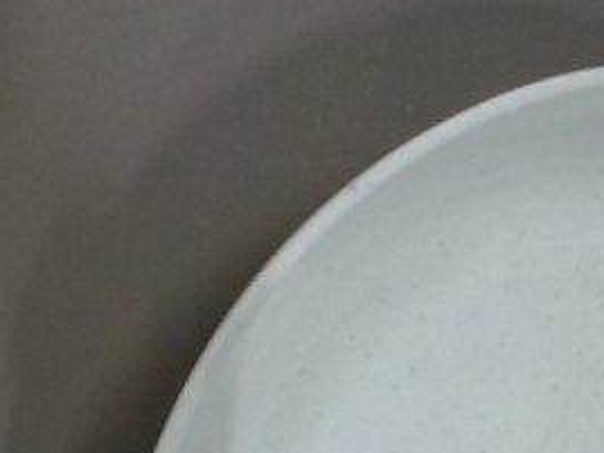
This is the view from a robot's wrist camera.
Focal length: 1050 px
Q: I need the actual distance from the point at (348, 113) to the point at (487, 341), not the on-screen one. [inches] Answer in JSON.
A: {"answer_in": 2.1}
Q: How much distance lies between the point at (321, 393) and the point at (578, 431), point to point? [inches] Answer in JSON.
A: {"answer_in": 2.3}
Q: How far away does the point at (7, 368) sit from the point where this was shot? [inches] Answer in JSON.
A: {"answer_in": 7.3}
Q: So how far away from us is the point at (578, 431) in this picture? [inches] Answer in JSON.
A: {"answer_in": 9.0}
